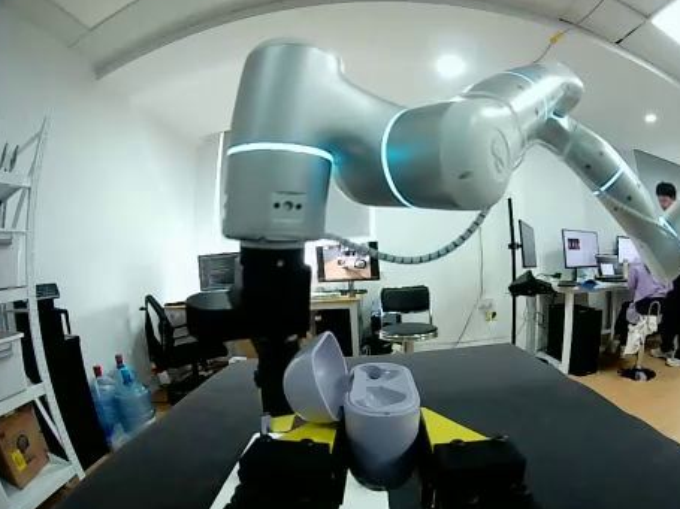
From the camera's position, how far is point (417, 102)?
8.911 ft

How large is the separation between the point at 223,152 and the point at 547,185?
11.081 feet

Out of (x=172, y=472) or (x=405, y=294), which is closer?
(x=172, y=472)

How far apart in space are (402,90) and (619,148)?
283.1 cm

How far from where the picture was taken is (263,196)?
0.240m

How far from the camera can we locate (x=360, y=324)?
7.540ft

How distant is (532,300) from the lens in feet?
7.811

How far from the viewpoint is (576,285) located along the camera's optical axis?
72.61 inches

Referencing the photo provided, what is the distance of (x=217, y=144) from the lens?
3119mm

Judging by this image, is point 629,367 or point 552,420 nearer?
point 552,420

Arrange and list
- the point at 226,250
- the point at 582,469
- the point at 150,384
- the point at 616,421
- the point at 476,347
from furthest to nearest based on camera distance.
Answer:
the point at 226,250 → the point at 150,384 → the point at 476,347 → the point at 616,421 → the point at 582,469

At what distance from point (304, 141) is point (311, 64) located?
71 millimetres

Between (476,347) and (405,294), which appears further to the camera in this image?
(405,294)

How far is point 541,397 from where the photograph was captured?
0.351m

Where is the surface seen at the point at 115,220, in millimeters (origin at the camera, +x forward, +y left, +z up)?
(1962, 1726, 317)

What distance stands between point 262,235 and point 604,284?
2.606 metres

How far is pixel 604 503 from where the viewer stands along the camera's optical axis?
12.3cm

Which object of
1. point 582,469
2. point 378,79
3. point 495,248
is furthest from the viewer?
point 495,248

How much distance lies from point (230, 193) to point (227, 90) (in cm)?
266.6

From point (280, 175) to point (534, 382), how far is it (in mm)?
481

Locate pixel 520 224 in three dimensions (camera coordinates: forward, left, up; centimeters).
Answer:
(205.5, -132.3, 25.5)

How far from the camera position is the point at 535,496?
0.169 metres

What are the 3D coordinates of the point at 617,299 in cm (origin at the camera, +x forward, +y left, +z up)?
(219.1, -272.5, -35.5)
